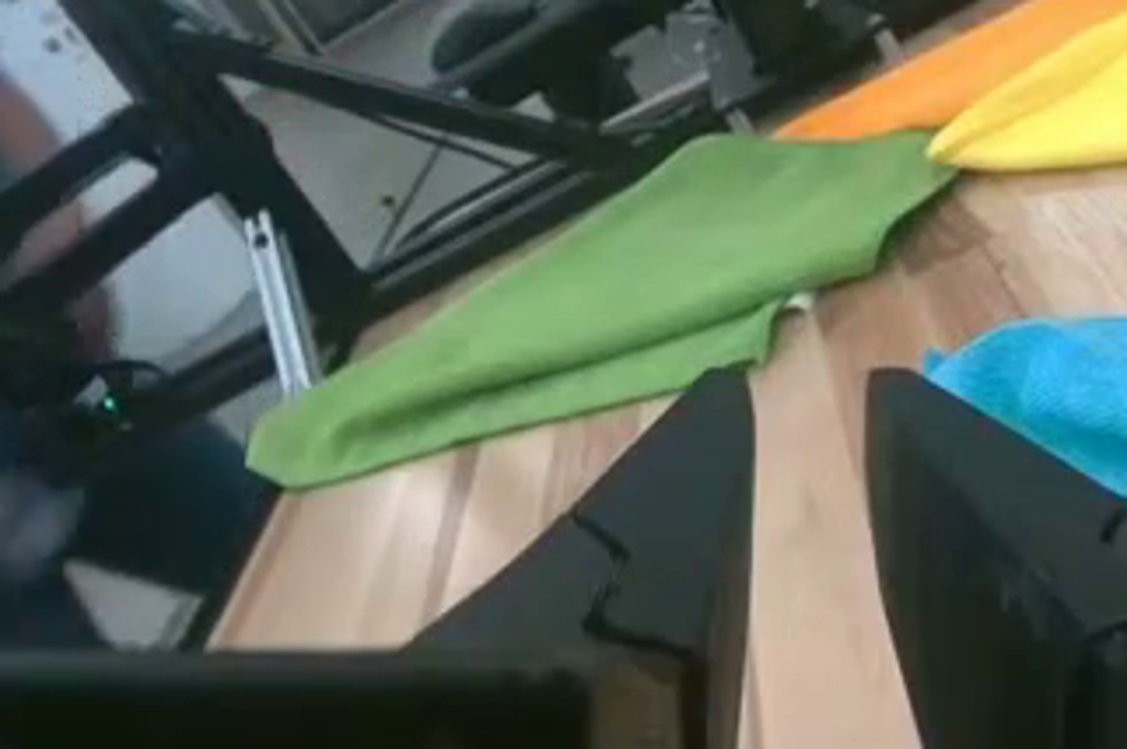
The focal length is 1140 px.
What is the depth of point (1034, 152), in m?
0.49
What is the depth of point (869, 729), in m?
0.29
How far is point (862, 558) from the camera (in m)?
0.34
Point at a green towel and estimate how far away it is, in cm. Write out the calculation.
Position in the image: (642, 306)
Opposite edges: (392, 464), (907, 134)
Apparent size = sqrt((907 - 392)^2 + (464 - 134)^2) = 612 px
True size ≈ 30.4 cm
Distance from the camera = focal length * true size / apparent size = 1140 * 30.4 / 612 = 56.6 cm
